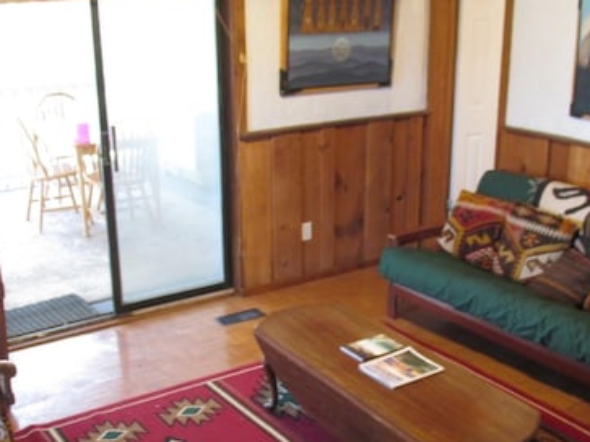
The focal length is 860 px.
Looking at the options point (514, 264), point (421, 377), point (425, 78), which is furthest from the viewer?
point (425, 78)

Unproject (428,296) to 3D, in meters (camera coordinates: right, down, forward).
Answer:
(0.74, 0.42, 4.71)

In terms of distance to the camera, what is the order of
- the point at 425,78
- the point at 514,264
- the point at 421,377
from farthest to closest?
the point at 425,78 → the point at 514,264 → the point at 421,377

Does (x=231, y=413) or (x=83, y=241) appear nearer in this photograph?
(x=231, y=413)

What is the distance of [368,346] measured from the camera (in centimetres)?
366

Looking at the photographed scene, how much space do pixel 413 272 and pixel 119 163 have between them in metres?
1.79

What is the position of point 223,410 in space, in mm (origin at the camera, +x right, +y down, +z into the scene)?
(-336, 890, 3991)

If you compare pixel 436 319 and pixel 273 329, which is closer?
pixel 273 329

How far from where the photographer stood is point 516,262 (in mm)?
4655

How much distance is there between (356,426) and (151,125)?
8.19ft

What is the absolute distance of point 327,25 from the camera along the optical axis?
528cm

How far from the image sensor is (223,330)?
194 inches

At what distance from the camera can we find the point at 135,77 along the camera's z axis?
491cm

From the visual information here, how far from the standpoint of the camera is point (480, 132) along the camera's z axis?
5819 millimetres

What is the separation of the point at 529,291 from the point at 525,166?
1.15 metres

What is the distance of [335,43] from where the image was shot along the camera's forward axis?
534cm

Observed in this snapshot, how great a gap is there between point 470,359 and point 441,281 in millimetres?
444

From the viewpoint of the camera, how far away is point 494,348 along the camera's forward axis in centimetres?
464

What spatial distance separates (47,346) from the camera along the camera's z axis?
475 cm

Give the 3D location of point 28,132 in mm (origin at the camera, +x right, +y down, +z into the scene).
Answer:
(-1991, -657, 6520)

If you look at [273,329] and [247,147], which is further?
[247,147]

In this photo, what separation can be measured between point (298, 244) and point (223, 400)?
1.68m

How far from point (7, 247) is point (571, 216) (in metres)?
3.96
